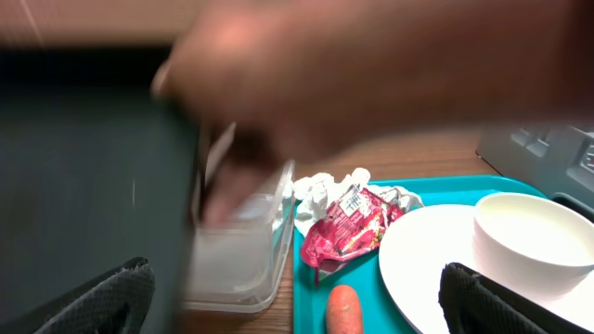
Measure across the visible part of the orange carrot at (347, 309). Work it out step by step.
Physical size ≈ 2.7 cm
Opposite edges: (327, 309), (361, 309)
Size in the image = 361 - 327 = 34 px
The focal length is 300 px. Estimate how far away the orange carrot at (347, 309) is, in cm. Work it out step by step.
Depth = focal length * physical size / size in the image = 300 * 2.7 / 34 = 23.8 cm
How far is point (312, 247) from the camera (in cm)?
28.1
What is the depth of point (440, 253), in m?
0.306
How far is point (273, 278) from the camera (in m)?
0.268
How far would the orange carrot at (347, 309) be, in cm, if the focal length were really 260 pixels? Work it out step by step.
Depth = focal length * physical size / size in the image = 260 * 2.7 / 34 = 20.6 cm
